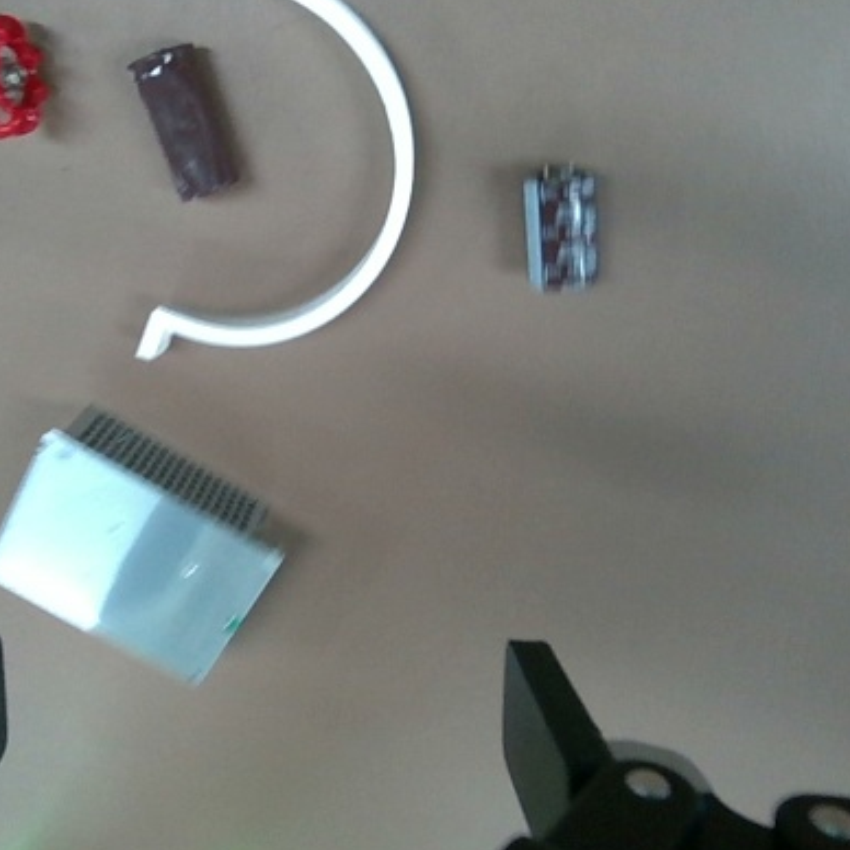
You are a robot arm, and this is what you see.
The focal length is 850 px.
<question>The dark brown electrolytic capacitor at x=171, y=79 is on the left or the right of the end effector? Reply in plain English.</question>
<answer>The lateral correction needed for the dark brown electrolytic capacitor at x=171, y=79 is to the left.</answer>
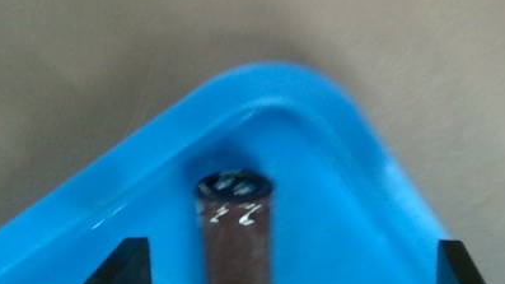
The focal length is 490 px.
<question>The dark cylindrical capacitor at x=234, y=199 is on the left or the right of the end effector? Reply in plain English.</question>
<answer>The lateral correction needed for the dark cylindrical capacitor at x=234, y=199 is to the left.</answer>
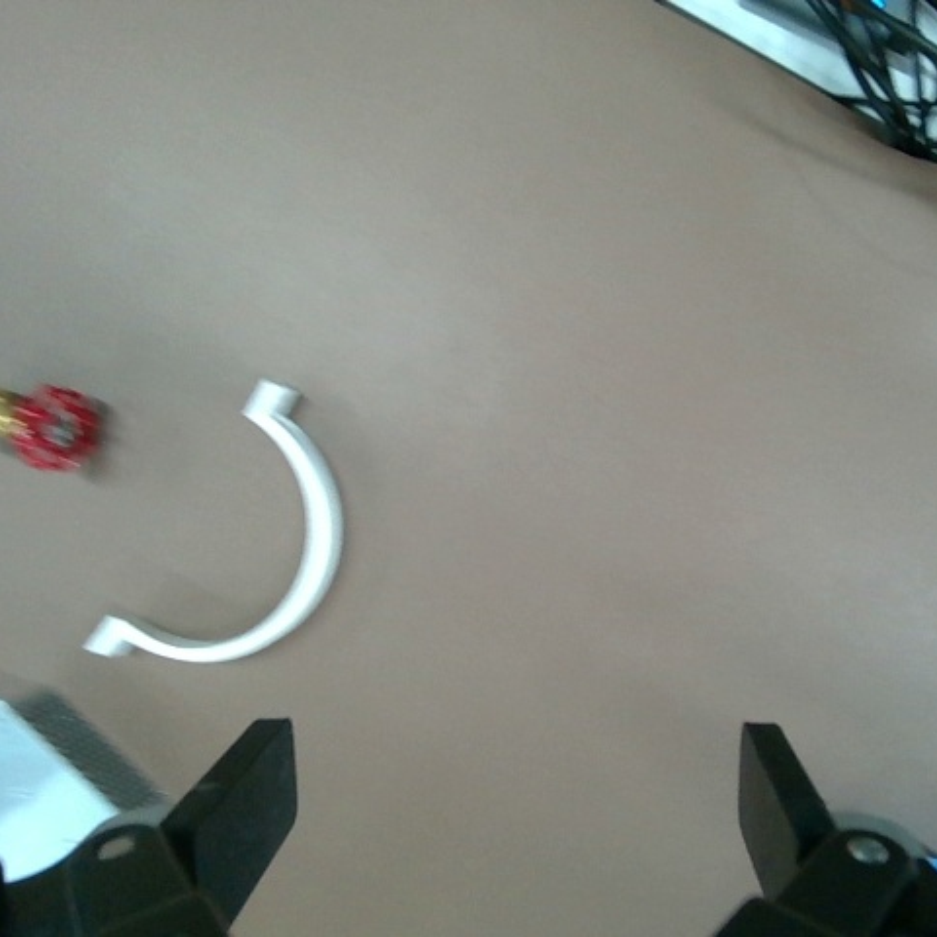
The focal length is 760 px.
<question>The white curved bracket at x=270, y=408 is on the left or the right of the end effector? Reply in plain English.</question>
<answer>The lateral correction needed for the white curved bracket at x=270, y=408 is to the left.</answer>
